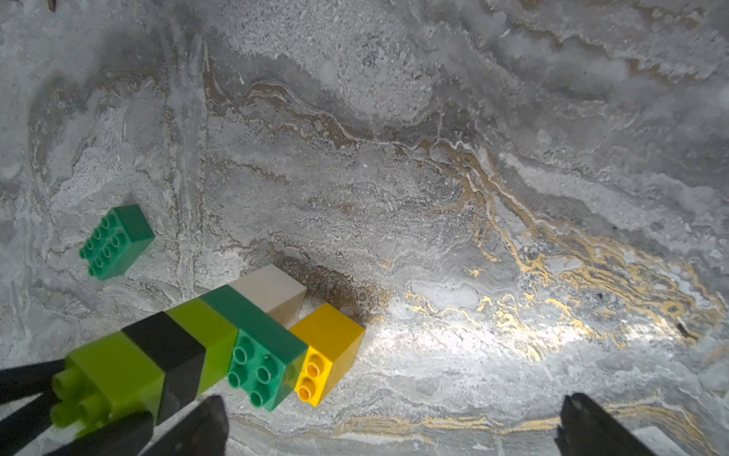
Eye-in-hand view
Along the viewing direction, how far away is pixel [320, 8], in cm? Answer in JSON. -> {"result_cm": 19.6}
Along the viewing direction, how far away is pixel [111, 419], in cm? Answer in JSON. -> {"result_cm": 15.3}
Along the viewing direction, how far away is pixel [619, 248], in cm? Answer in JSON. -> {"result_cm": 14.6}
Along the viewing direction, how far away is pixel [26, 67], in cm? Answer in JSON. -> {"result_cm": 34.6}
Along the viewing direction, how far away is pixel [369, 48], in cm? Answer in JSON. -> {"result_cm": 18.7}
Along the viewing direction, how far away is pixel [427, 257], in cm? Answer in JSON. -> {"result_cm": 19.3}
